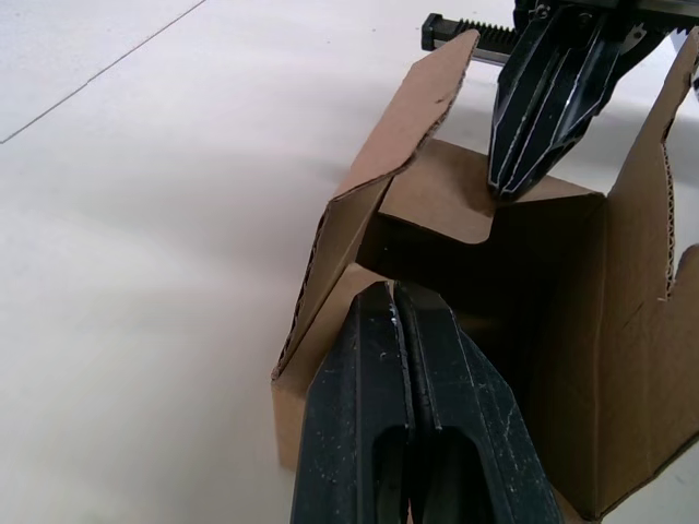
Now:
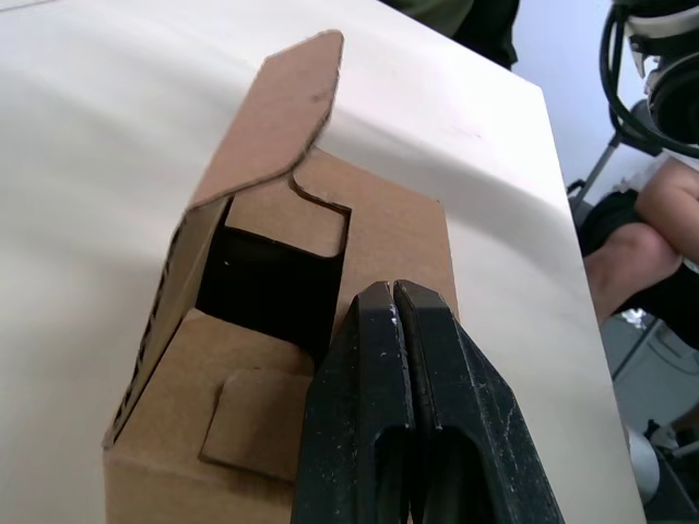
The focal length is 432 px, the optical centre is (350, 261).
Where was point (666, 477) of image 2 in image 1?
out of view
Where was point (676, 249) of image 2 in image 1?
out of view
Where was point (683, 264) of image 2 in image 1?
out of view
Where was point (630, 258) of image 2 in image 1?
out of view
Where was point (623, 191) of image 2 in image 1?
out of view
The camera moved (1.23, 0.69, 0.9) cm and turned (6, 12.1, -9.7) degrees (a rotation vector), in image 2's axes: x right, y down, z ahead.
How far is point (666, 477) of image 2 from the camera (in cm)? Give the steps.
In image 1: out of view, so can't triangulate
Estimated depth ~ 30.6 cm
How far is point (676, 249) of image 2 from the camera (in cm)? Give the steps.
In image 1: out of view, so can't triangulate
Estimated depth ~ 86.5 cm
